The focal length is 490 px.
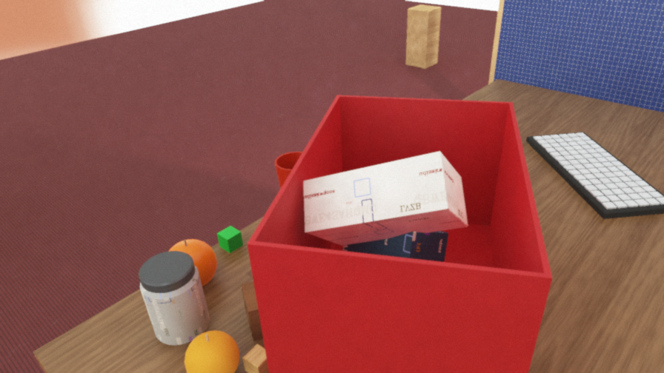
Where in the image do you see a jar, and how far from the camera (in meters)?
[174, 297], 0.580 meters

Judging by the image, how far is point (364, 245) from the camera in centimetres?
65.4

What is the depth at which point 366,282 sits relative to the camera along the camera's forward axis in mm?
434

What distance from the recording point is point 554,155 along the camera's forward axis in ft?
3.211

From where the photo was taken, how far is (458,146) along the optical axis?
2.461ft

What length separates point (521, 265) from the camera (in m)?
0.497

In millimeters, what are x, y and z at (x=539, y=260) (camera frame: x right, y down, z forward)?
(177, 64, 416)

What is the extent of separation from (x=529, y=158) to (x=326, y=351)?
700 millimetres

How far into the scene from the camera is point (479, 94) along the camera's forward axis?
1.329 m

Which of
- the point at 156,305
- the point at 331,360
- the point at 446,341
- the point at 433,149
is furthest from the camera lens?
the point at 433,149

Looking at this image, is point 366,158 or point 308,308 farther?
point 366,158

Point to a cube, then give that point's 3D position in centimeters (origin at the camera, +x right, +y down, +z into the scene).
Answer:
[256,360], at (-8.9, 20.5, 56.9)

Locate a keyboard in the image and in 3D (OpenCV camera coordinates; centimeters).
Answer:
(598, 175), at (49.7, -2.0, 90.5)

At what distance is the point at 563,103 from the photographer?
125.1cm

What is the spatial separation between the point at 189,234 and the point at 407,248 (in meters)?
1.434

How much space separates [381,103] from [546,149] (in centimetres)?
45.5

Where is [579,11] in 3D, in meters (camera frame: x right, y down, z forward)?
(0.616, -0.437, 1.209)

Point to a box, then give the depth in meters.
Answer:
[385, 200], 0.527 meters

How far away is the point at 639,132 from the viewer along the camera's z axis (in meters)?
1.087

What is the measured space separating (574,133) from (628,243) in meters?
0.376
